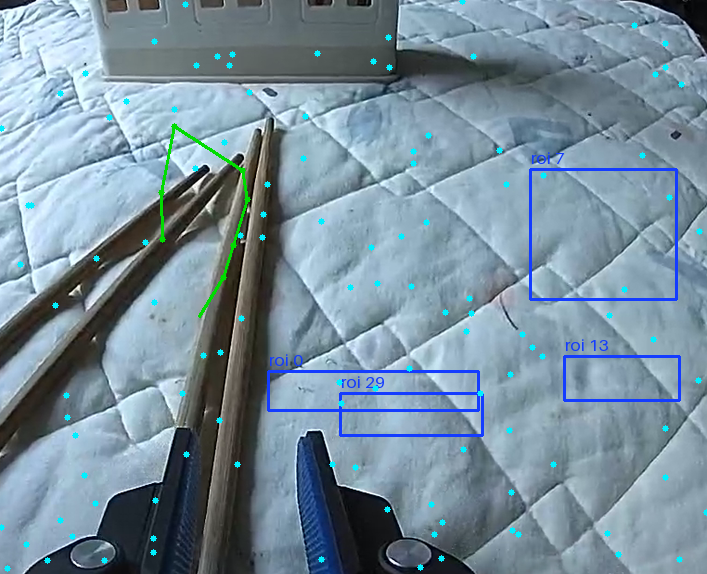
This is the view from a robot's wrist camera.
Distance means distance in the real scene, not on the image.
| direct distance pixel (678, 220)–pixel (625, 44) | 26 centimeters |
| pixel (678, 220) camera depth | 25 centimeters |
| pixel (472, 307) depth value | 20 centimeters |
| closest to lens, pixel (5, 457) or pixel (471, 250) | pixel (5, 457) |
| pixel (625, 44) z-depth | 42 centimeters |
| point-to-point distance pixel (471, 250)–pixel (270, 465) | 11 centimeters |
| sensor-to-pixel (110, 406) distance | 16 centimeters |
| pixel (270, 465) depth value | 15 centimeters |
